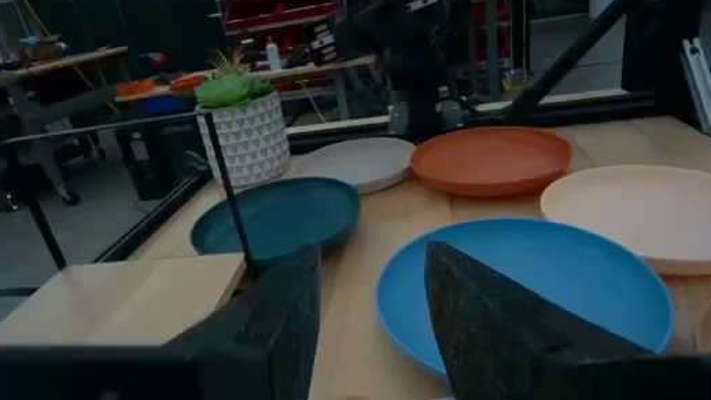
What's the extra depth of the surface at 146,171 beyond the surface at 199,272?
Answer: Seen from the camera, the surface at 146,171 lies further off than the surface at 199,272 by about 265.8 centimeters.
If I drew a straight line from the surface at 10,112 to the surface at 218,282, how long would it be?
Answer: The surface at 218,282 lies at a distance from the surface at 10,112 of about 377.0 centimeters.
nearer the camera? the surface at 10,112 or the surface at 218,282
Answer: In this photo, of the surface at 10,112 and the surface at 218,282, the one closer to the camera is the surface at 218,282.
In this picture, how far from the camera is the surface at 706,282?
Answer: From the look of it, the surface at 706,282 is 34.8 centimeters from the camera.
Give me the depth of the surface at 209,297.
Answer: From where the picture was taken, the surface at 209,297 is about 34.6 centimeters away.
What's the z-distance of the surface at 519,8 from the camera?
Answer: The distance between the lens and the surface at 519,8 is 348.0 centimeters.
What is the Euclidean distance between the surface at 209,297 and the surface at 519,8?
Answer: Measured in 3D, the distance from the surface at 209,297 to the surface at 519,8 is 377.7 centimeters.
